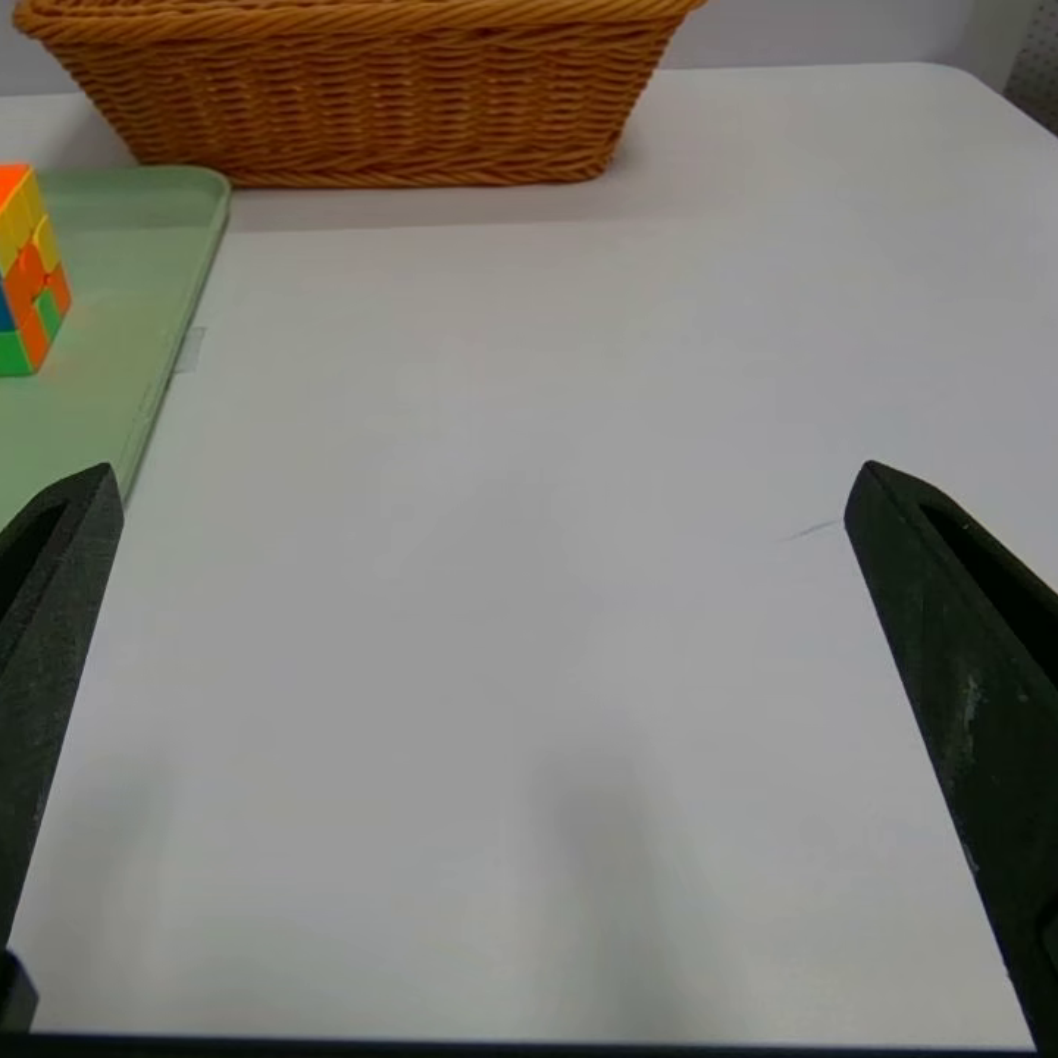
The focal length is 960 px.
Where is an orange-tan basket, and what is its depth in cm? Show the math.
Pixel: (296, 93)
Opposite edges: (87, 93), (639, 93)
Apparent size = 639 - 87 = 552 px
Physical size ≈ 24.1 cm
Distance = focal length × physical size / apparent size = 960 × 24.1 / 552 = 41.9 cm
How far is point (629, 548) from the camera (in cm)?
26.2
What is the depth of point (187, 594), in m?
0.256
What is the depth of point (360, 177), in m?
0.452
